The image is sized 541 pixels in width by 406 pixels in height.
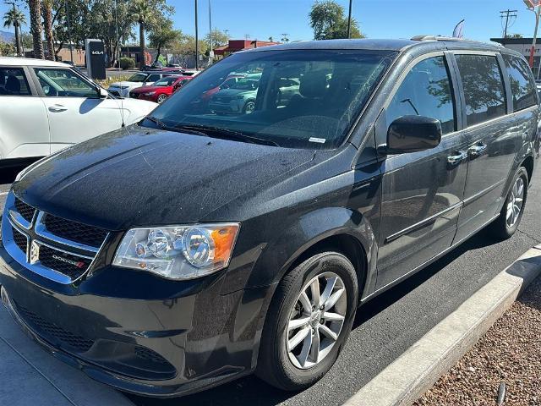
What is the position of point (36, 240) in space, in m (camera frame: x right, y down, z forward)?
(-1.12, 0.18, 2.52)

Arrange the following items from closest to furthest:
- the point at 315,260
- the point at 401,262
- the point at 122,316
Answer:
the point at 122,316 → the point at 315,260 → the point at 401,262

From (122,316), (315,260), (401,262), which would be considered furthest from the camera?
(401,262)

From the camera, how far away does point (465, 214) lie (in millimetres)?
4078

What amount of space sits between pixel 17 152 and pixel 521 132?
6290 millimetres

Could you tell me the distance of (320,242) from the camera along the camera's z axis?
2.70m

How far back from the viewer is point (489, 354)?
325 centimetres

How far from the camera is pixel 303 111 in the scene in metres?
3.29

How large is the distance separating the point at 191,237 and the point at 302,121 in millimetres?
1251

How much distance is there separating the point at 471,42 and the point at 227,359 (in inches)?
134

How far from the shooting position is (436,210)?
3570mm

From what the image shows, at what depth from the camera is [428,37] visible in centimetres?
385

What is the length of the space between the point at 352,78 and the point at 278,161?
3.18ft

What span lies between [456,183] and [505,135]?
114cm

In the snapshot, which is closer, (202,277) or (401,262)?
(202,277)

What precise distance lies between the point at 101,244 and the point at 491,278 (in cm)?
335

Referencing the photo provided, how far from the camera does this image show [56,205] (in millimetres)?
2512

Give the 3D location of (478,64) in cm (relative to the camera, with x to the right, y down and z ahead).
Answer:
(169, -113, 429)

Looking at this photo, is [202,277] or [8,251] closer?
[202,277]

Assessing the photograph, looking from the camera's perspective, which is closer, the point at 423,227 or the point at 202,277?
the point at 202,277

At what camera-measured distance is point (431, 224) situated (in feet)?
11.7

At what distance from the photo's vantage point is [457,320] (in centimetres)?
341

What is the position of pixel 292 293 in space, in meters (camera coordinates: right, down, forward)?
(0.11, 0.43, 2.51)
